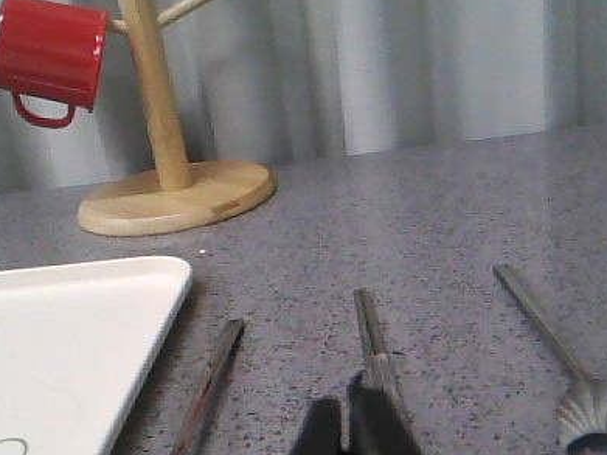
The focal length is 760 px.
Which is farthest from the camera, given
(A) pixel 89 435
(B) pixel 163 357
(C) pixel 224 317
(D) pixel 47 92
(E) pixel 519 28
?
(E) pixel 519 28

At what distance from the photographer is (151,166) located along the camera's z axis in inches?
27.46

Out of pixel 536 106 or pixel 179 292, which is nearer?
pixel 179 292

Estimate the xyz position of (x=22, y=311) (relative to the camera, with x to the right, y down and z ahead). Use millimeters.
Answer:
(-156, 47, 434)

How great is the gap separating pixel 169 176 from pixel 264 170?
0.073m

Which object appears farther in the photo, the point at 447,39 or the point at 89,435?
the point at 447,39

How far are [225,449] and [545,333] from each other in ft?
0.486

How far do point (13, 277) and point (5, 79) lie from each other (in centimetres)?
14.3

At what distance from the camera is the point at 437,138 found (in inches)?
26.47

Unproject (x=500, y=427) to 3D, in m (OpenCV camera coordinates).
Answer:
(0.073, 0.074, 0.278)

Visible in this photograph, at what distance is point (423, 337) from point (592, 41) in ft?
1.315

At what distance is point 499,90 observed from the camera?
25.51 inches

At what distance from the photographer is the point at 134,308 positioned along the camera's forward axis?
0.418m

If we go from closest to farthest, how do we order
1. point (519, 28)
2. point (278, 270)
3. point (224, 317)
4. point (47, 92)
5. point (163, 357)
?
point (163, 357), point (224, 317), point (278, 270), point (47, 92), point (519, 28)

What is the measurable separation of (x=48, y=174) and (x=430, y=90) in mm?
351

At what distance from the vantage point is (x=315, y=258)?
0.455 m

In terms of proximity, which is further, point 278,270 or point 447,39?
point 447,39

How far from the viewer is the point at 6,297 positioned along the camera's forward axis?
456 mm

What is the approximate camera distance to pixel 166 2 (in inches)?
25.04

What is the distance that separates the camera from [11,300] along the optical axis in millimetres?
450

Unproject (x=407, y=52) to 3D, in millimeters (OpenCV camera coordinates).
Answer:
(87, -146, 636)

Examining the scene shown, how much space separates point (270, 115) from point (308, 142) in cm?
4.0

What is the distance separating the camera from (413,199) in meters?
0.531
